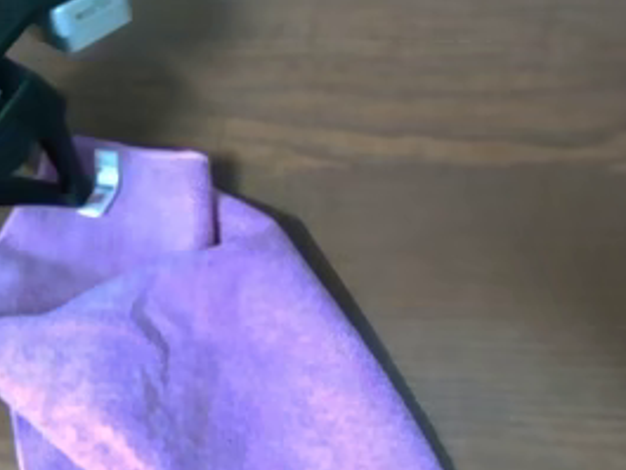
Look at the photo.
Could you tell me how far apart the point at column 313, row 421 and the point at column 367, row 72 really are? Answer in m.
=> 0.211
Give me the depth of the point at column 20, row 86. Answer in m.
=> 0.342
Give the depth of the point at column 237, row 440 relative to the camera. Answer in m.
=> 0.344
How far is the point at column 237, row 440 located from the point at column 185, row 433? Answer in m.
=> 0.026
